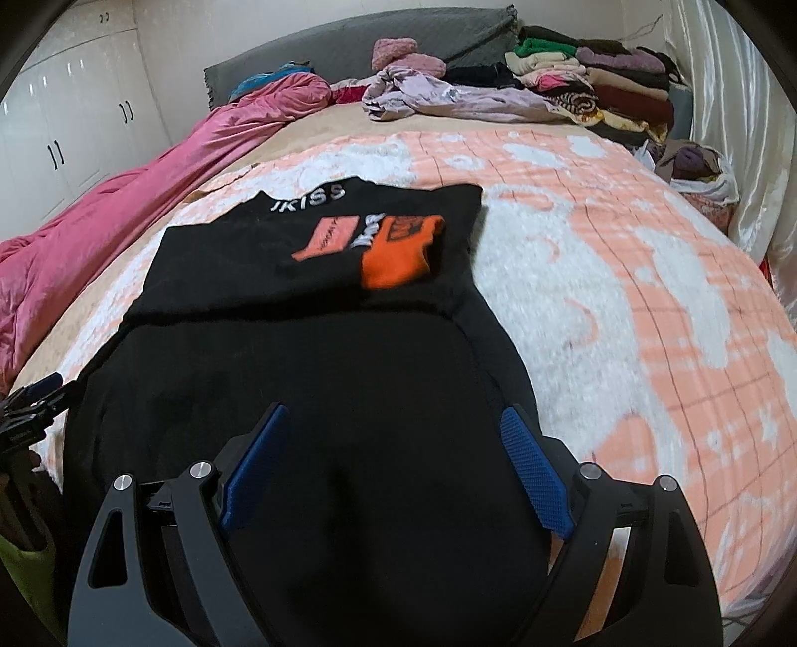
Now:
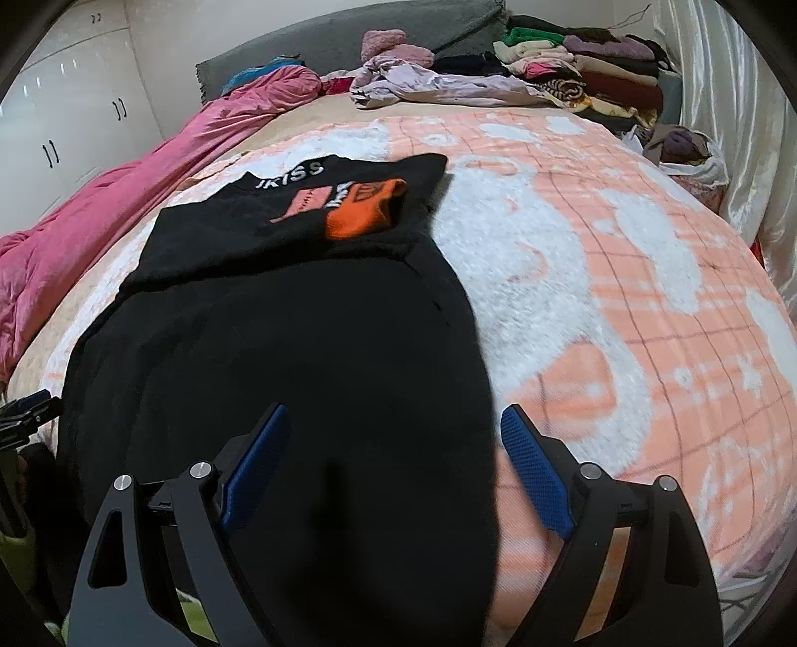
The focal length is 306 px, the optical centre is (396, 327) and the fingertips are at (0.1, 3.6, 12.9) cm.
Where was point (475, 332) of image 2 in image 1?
[532, 410]
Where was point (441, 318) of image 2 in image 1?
[498, 395]
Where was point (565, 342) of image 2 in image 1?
[617, 417]
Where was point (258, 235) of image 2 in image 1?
[280, 275]
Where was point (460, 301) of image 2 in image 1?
[517, 375]
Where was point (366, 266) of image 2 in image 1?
[409, 324]
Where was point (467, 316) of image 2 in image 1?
[525, 392]
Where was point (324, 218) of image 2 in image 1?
[359, 263]
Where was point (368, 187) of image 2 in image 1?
[403, 224]
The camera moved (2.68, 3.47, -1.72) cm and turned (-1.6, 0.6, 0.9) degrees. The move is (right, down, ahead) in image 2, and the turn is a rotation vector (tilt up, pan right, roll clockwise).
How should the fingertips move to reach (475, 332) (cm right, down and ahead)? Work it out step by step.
Same point in image 1: (532, 410)
Lens distortion: too large to triangulate
Depth by eye ≈ 14.3 cm
Right of the camera = (x - centre x) × depth / focal length = (475 - 396) × 14.3 / 306 = 3.7 cm
Down from the camera = (y - centre y) × depth / focal length = (332 - 327) × 14.3 / 306 = 0.2 cm
From the fingertips = (right, down, depth) - fingertips = (3.7, 0.2, 14.3) - (0.1, 3.6, 12.9) = (3.6, -3.4, 1.4) cm
Between the fingers? no
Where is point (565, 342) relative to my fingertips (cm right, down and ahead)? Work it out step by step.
Same point in image 1: (617, 417)
Lens distortion: too large to triangulate
Depth by eye ≈ 14.9 cm
Right of the camera ≈ 9.3 cm
Down from the camera ≈ 0.8 cm
From the fingertips = (right, down, depth) - fingertips = (9.3, 0.8, 14.9) - (0.1, 3.6, 12.9) = (9.2, -2.8, 2.0) cm
Between the fingers? no
